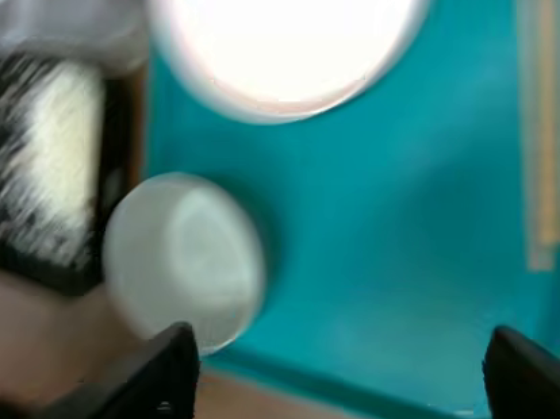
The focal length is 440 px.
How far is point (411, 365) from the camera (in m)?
0.298
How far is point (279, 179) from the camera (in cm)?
31.1
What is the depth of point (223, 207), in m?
0.322
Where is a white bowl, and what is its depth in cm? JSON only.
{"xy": [183, 252], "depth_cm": 34.1}
